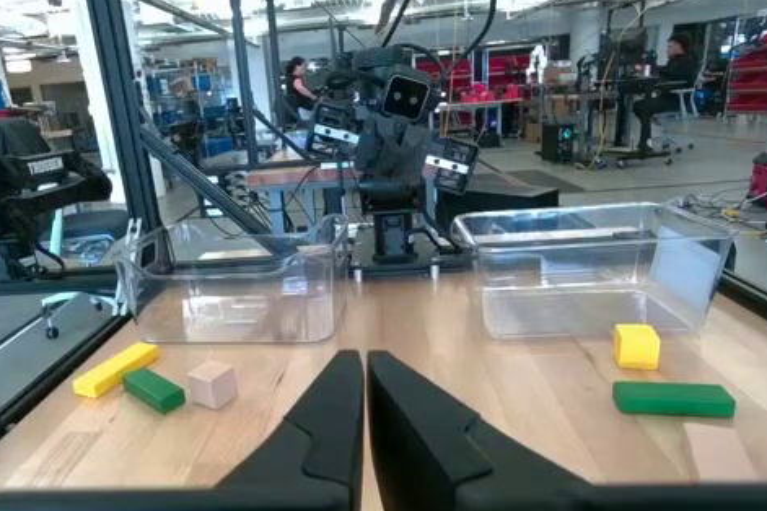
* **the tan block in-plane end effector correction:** left 10.4 cm and down 18.1 cm
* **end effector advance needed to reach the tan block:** 29.2 cm
